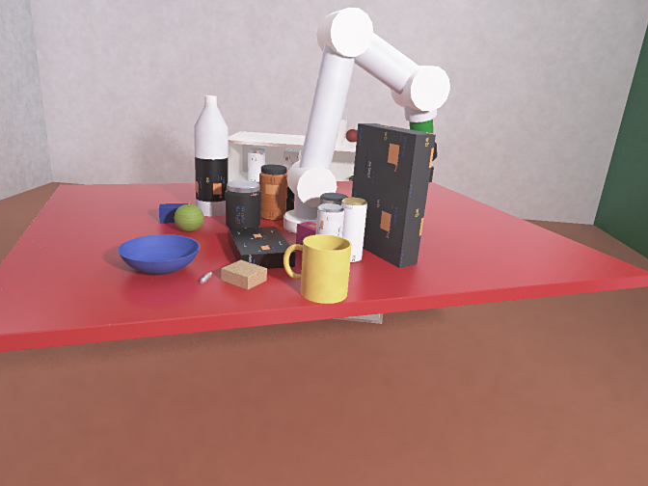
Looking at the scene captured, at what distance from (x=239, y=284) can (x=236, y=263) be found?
0.056 meters

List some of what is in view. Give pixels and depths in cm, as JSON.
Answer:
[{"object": "box", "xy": [260, 246], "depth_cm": 98.5}, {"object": "can", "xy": [354, 225], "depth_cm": 99.1}]

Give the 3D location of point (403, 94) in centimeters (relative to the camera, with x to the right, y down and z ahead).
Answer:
(18.5, -34.8, 112.4)

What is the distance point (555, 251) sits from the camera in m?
1.194

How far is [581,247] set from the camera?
1.237 m

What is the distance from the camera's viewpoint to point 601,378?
6.478 feet

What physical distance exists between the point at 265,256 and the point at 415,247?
12.60 inches

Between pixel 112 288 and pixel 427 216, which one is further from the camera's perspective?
pixel 427 216

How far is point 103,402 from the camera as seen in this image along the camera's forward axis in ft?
5.224

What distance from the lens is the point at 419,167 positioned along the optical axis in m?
0.955

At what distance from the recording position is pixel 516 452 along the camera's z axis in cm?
153.7

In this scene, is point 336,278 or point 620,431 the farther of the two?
point 620,431

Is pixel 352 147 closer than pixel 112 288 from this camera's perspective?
No

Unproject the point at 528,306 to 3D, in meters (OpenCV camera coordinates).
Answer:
(1.082, 0.334, 2.568)

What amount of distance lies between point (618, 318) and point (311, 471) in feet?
6.305

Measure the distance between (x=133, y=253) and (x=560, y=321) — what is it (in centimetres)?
218.9

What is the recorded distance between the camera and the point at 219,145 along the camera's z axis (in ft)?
4.007

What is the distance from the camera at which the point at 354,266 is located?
1.007 meters
